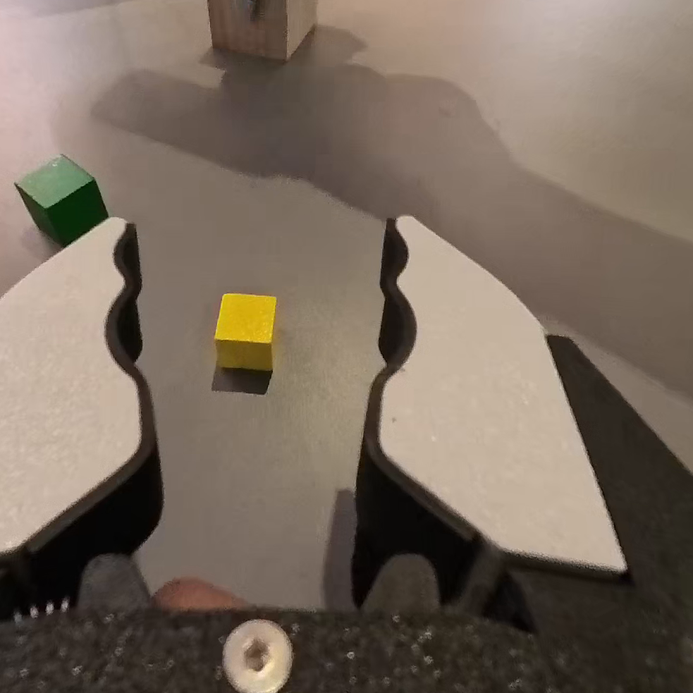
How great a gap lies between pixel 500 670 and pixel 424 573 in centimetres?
1.1

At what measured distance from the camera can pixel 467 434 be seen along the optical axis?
0.08m

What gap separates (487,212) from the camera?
263mm

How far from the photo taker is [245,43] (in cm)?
30.8

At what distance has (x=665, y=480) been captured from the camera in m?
0.08

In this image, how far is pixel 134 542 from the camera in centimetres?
7.6

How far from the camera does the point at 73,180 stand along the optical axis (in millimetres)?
219

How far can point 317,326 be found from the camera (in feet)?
0.73

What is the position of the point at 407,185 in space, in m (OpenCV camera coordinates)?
(0.027, -0.079, 0.268)

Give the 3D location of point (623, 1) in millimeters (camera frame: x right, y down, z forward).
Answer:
(177, -228, 369)

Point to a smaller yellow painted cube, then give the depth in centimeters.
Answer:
[244, 330], 19.6 centimeters

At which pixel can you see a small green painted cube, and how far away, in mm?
[63, 199], 213 mm

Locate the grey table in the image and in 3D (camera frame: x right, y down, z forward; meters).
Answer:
[616, 99], at (0.142, -0.136, 0.312)

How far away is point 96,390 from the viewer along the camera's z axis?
0.08 m
